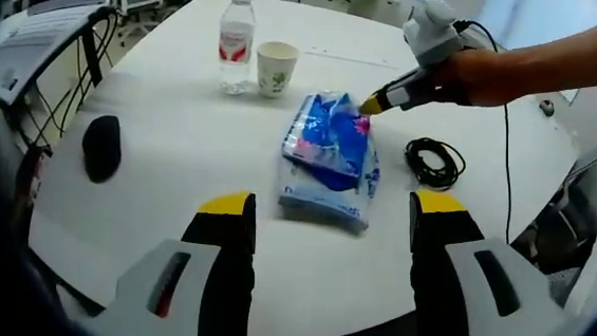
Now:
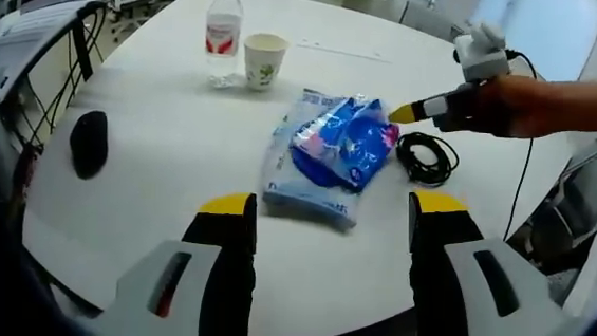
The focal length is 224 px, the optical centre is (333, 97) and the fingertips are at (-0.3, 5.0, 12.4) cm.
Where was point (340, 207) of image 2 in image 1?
[352, 210]
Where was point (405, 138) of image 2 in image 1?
[413, 144]
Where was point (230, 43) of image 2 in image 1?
[243, 51]
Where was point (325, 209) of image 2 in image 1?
[340, 212]
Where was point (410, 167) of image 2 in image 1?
[419, 172]
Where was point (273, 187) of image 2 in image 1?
[288, 191]
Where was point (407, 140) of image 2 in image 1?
[415, 145]
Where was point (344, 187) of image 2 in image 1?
[356, 190]
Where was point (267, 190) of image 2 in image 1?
[284, 194]
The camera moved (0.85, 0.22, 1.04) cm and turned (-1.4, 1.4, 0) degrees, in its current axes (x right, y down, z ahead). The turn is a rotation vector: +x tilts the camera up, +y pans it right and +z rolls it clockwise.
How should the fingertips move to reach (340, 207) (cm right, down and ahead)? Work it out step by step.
Match in image 1: (352, 210)
Lens distortion: small
Without the rotation = (352, 210) rotated by (1.4, -1.4, 0) degrees = (346, 203)
Shift in x = 346 - 340 = 6 px, too small to triangulate
Depth by eye ~ 22.1 cm
Right of the camera ~ 0.7 cm
Down from the camera ~ 11.9 cm
Offset = (right, down, depth) - fingertips = (0.7, 11.9, 22.1) - (-0.3, 5.0, 12.4) = (1.0, 6.9, 9.7) cm
Between the fingers? no
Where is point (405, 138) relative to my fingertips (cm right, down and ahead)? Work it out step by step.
Match in image 1: (413, 144)
Lens distortion: small
Without the rotation = (413, 144) rotated by (1.4, -1.4, 0) degrees = (407, 138)
Shift in x = 407 - 405 = 2 px, too small to triangulate
Depth by eye ~ 36.1 cm
Right of the camera ~ 12.1 cm
Down from the camera ~ 7.0 cm
Offset = (right, down, depth) - fingertips = (12.1, 7.0, 36.1) - (-0.3, 5.0, 12.4) = (12.4, 2.0, 23.7) cm
Between the fingers? no
